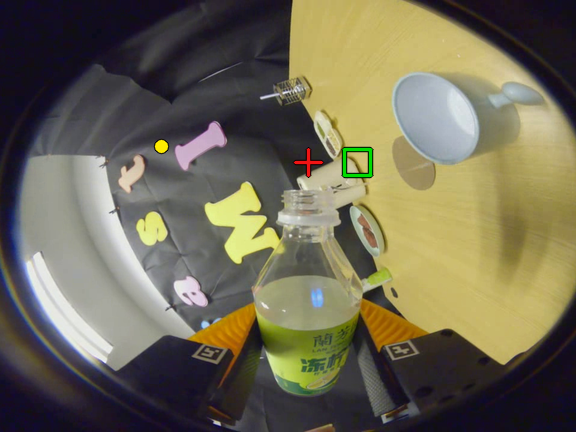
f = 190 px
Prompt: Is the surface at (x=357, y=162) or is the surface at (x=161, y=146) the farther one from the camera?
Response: the surface at (x=161, y=146)

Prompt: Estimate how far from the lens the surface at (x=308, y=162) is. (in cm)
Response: 76.0 cm

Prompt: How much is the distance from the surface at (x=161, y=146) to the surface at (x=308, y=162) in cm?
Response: 80.8 cm

